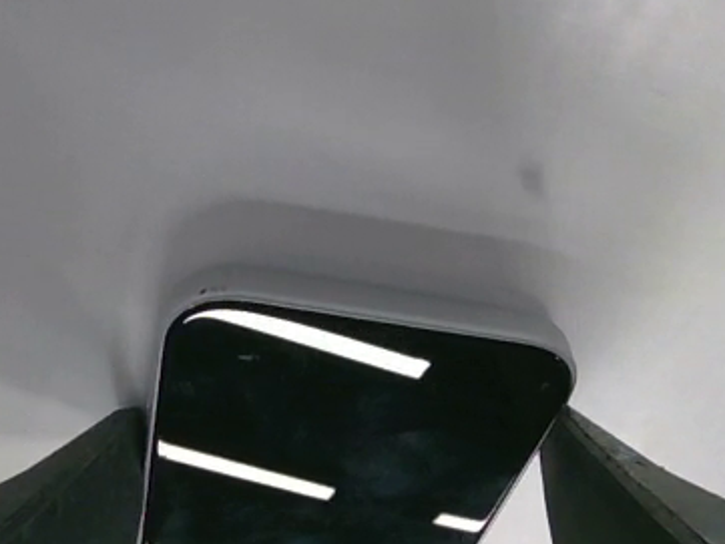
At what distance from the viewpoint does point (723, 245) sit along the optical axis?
131 millimetres

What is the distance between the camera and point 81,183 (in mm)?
116

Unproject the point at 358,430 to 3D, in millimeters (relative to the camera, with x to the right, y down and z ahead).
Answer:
(-1, 28, 135)

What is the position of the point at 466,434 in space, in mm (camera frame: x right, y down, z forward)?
(18, 29, 137)

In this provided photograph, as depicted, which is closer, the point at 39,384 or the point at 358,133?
the point at 358,133

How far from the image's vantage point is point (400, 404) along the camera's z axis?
13.2 cm

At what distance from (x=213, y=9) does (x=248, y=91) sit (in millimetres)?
12

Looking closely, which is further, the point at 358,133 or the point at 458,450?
the point at 458,450

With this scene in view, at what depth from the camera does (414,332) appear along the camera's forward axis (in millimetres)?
125

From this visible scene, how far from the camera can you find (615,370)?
148 millimetres

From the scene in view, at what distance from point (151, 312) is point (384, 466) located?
0.049 metres

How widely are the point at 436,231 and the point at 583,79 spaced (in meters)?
0.031

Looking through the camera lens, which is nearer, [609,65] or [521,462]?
[609,65]

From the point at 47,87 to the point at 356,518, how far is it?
0.093m

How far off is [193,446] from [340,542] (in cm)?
3.9

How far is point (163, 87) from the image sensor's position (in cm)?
10.8

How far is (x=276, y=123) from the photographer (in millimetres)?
112

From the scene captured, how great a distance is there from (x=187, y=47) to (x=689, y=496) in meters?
0.086

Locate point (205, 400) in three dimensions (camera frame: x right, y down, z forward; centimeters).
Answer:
(-2.6, 2.1, 12.8)

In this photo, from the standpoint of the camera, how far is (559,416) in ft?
0.445

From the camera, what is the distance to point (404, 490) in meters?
0.145
